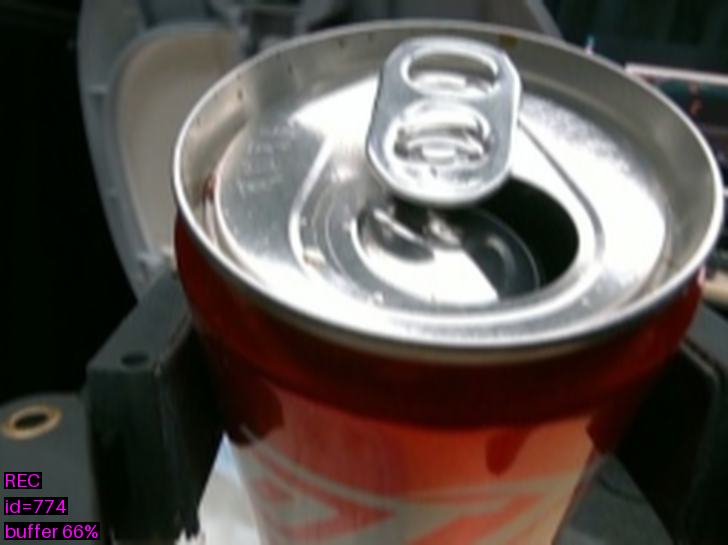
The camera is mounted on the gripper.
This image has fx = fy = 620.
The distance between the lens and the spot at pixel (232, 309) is 6.7cm.
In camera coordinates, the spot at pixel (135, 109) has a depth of 23.6cm.
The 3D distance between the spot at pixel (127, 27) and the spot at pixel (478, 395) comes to 20.7cm.
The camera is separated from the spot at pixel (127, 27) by 21.7cm.
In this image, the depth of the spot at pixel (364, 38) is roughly 9.5cm.
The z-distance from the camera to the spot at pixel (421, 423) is 6.2cm.
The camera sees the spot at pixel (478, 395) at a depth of 6.2cm.
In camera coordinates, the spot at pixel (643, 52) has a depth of 166.4cm.
